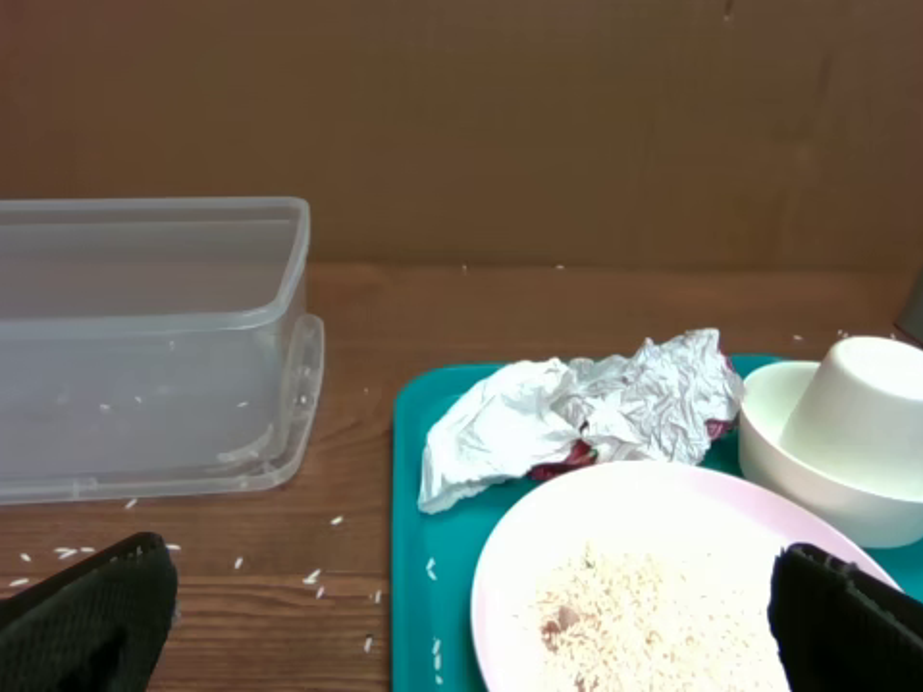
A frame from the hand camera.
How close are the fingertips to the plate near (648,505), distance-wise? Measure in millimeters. My estimate: 243 millimeters.
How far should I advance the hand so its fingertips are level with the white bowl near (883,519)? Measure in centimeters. 15 centimeters forward.
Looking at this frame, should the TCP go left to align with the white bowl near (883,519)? No
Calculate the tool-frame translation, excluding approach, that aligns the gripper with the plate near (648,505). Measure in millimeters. The alignment correction needed for the plate near (648,505) in the end effector's frame is 87 millimeters right and 140 millimeters down.
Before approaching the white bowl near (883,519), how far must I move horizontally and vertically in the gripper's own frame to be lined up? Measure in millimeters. It's 189 millimeters right and 127 millimeters down in the gripper's frame.
